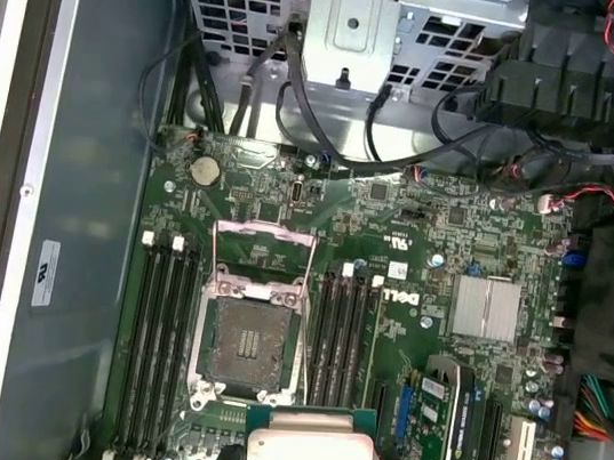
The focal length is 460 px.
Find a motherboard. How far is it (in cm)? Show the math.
Location: (292, 281)
Opposite edges: (123, 312), (554, 382)
Size in pixels = √((554 - 123)² + (382 - 312)²) = 437 px
Real size ≈ 30.8 cm
Distance from the camera = focal length × real size / size in pixels = 460 × 30.8 / 437 = 32.4 cm
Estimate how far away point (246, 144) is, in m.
0.322
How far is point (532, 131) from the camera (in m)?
0.275
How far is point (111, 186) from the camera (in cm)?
26.2
